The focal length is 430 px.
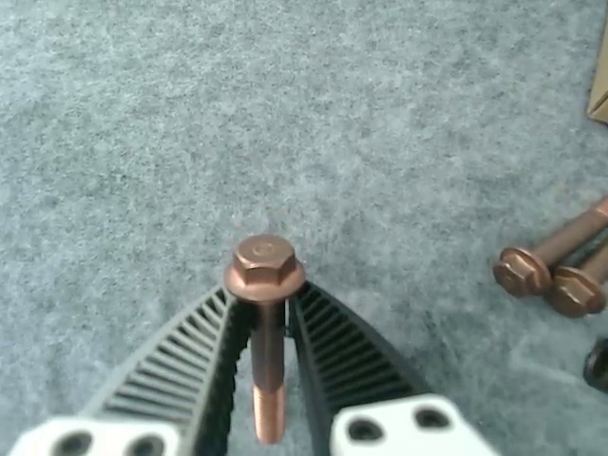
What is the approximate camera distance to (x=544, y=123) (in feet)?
0.60

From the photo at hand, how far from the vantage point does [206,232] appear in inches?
6.91

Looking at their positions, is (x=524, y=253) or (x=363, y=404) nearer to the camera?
(x=363, y=404)

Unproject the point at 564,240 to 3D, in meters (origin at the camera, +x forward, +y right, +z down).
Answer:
(0.153, 0.093, 0.004)

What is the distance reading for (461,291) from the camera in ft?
0.52

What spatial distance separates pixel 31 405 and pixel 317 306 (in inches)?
4.75

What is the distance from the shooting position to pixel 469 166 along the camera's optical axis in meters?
0.18

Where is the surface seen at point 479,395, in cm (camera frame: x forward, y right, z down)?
(14.3, 5.9, 5.5)

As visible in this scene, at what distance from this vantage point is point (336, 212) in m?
0.17

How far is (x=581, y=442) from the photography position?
0.14 metres

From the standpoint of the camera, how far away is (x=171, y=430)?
69mm

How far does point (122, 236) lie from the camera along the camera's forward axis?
178 mm

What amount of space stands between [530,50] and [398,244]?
11.8cm

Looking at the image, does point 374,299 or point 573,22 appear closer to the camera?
point 374,299

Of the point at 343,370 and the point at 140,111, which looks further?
the point at 140,111

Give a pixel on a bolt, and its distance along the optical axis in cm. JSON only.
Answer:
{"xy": [264, 269], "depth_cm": 10.6}

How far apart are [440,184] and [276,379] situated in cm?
10.3

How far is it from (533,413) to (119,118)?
0.678 ft
